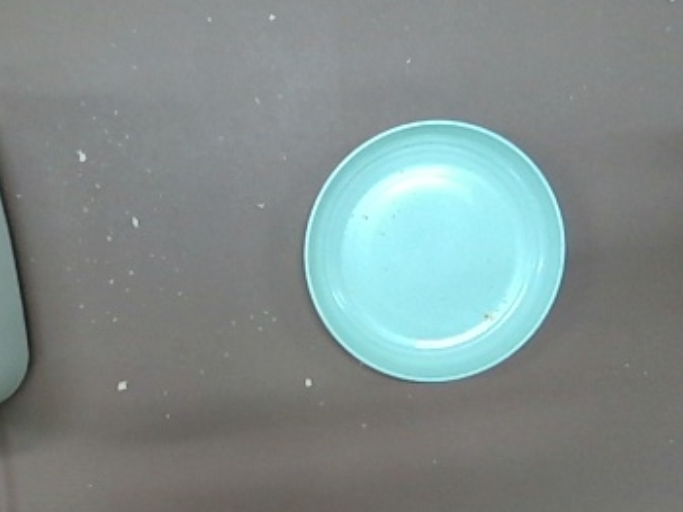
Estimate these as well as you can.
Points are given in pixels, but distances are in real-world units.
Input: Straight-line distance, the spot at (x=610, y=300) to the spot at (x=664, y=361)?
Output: Roughly 6.8 cm
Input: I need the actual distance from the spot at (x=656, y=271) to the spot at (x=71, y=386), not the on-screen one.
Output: Roughly 48.0 cm
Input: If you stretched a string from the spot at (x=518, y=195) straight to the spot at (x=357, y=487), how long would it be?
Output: Roughly 26.7 cm
